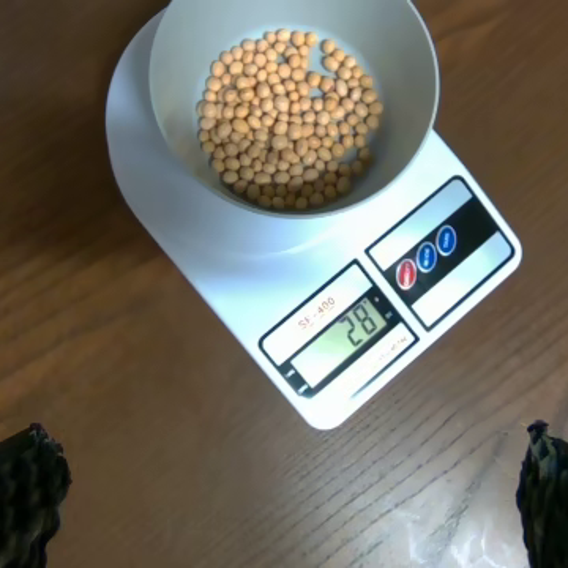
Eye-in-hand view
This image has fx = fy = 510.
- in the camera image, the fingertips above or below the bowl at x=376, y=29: below
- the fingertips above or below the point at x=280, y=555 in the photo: above
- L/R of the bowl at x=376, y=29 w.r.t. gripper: right
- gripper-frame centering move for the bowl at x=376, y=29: right by 3.6cm; up by 7.5cm
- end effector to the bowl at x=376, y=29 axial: 19.3cm
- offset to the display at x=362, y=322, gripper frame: right by 3.4cm; down by 6.2cm; forward by 16.1cm
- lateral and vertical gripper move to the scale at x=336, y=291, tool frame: right by 2.0cm; down by 4.7cm
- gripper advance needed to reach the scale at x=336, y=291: 16.6cm
